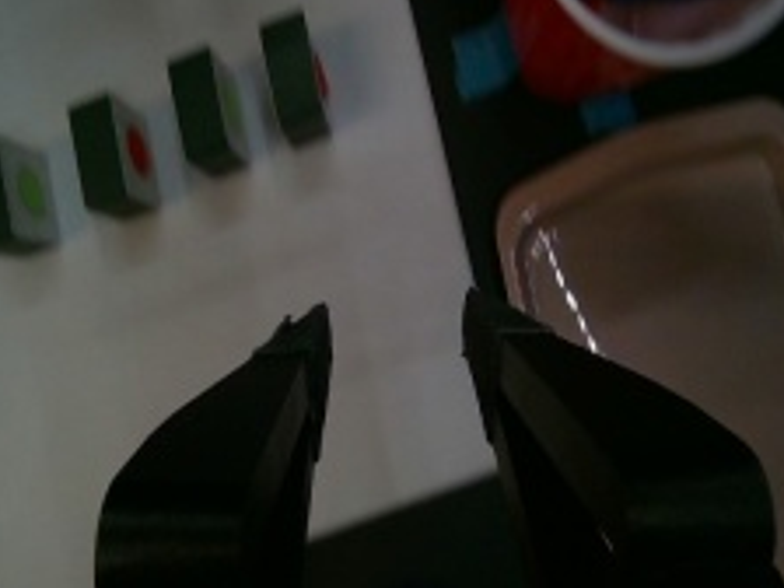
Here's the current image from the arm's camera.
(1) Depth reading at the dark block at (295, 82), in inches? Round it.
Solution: 10in
